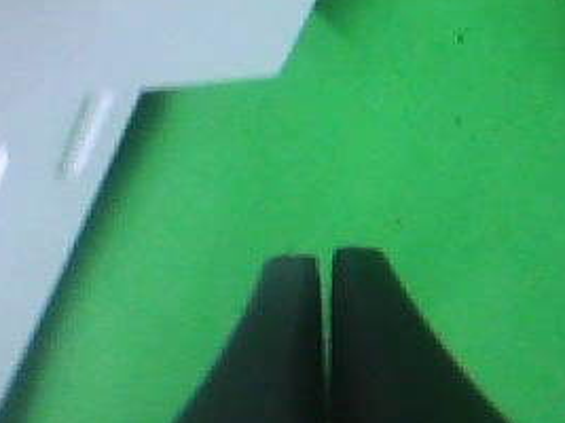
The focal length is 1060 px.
How far into the scene is the point at 538,214, counting from the camera?
Answer: Approx. 18.0 centimetres.
How far off is the point at 360,197 from whoever took this picture?
Answer: Approx. 21.0 centimetres.
Compute the depth of the point at 288,199 in camera coordinates.
Answer: Approx. 22.6 centimetres.
Is the point at 483,303 or the point at 310,216 the nearer one?
Answer: The point at 483,303.
what is distance between the point at 360,197 and the point at 310,216
Answer: Approx. 1.5 centimetres.
how far between the point at 240,235 and the point at 483,303
Answer: Approx. 6.7 centimetres.
distance the point at 538,214 and the point at 288,199
Answer: Approx. 6.3 centimetres.
